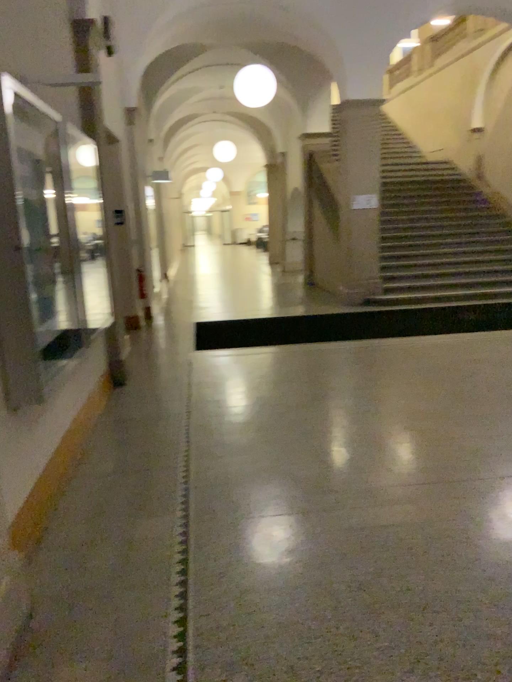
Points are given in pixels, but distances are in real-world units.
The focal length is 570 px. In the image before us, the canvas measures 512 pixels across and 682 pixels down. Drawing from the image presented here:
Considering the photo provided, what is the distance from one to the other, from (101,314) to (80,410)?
0.71m

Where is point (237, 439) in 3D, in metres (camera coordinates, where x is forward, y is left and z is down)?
(4.00, 0.12, 0.75)

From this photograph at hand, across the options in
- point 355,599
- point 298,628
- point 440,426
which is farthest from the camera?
point 440,426

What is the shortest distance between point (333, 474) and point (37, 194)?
226cm

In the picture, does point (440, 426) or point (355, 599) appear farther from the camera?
point (440, 426)

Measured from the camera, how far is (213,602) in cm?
232

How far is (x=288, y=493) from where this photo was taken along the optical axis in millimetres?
3211

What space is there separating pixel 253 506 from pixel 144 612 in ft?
3.04

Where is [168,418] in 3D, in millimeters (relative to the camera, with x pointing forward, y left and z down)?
(4465, 682, 666)

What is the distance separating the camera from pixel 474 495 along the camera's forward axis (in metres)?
3.10

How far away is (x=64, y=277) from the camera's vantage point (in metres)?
3.28

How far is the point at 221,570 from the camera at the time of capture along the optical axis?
8.28 ft

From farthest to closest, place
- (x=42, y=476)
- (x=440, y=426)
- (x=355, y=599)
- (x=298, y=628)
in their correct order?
(x=440, y=426)
(x=42, y=476)
(x=355, y=599)
(x=298, y=628)

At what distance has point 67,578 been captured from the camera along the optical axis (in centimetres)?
252

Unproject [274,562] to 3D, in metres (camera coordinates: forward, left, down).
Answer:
(2.56, -0.09, 1.03)

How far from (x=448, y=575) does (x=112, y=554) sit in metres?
1.52

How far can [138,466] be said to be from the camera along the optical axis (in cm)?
363

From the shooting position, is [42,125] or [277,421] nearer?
[42,125]

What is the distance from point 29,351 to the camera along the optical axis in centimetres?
259

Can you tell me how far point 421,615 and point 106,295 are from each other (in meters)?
3.40

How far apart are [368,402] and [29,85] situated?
3.33m

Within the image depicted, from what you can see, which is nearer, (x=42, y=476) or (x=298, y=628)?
(x=298, y=628)

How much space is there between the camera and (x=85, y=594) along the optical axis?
2398 millimetres
